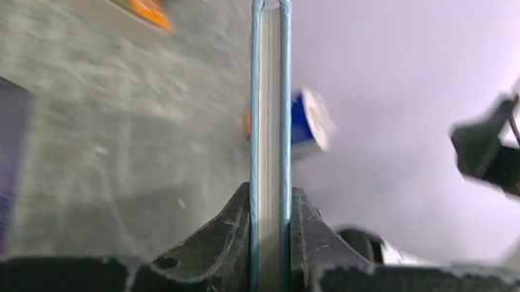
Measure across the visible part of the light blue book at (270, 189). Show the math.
Physical size ~ 1.1 cm
Edge pixels: (250, 189), (290, 189)
Size in pixels = 290 - 250 = 40 px
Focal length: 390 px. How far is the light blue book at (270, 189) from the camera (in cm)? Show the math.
Distance from the camera = focal length * physical size / size in pixels = 390 * 1.1 / 40 = 10.7 cm
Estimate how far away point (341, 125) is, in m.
0.815
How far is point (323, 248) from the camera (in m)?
0.086
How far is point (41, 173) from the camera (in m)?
0.258
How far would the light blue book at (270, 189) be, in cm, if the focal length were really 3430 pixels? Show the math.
Distance from the camera = focal length * physical size / size in pixels = 3430 * 1.1 / 40 = 94.3 cm
